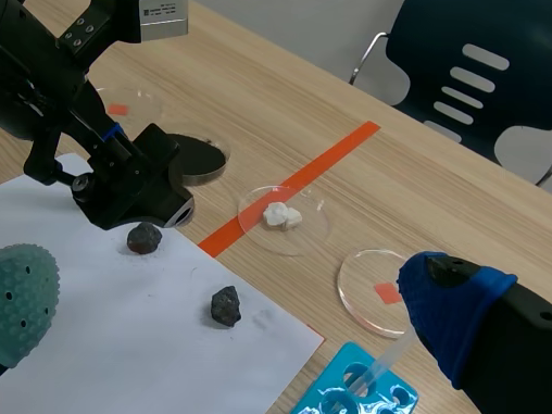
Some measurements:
narrower than 8.6 millimetres, the small dark lumpy rock at column 225, row 312? True or false? -> false
Checking: how far is the small dark lumpy rock at column 225, row 312 from my camera right now? Report lengths in mm. -> Estimated at 315 millimetres.
